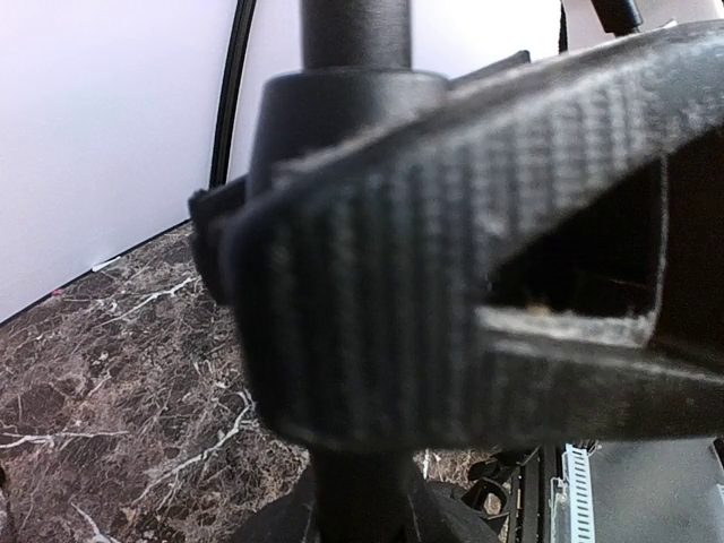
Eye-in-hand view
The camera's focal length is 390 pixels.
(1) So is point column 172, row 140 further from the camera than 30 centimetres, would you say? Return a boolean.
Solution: true
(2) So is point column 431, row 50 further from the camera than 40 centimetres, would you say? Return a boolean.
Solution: true
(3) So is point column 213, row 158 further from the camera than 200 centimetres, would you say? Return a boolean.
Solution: false
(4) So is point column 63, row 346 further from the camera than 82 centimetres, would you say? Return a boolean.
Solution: false
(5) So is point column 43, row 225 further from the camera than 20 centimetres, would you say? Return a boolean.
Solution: true
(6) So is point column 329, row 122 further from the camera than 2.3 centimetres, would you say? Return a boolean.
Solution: true
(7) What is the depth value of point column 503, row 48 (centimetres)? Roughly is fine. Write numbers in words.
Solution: fifty-seven centimetres
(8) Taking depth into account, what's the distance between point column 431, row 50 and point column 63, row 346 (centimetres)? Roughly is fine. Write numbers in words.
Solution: seventy-six centimetres
